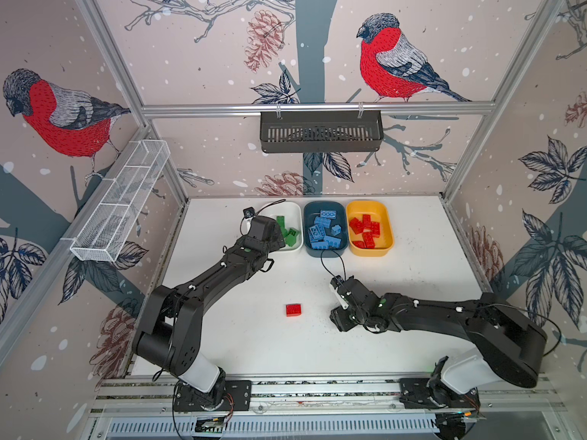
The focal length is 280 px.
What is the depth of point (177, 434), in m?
0.69
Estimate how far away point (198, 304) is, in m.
0.46
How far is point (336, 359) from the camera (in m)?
0.82
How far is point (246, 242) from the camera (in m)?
0.71
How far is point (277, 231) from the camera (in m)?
0.85
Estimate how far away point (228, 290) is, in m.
0.58
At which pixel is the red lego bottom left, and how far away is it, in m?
(292, 310), 0.893 m
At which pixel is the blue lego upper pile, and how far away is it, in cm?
(332, 215), 115.1 cm
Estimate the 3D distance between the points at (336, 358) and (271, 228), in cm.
44.2
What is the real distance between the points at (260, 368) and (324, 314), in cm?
24.5
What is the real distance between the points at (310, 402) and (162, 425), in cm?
38.5
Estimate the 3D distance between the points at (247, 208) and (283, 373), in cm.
48.9
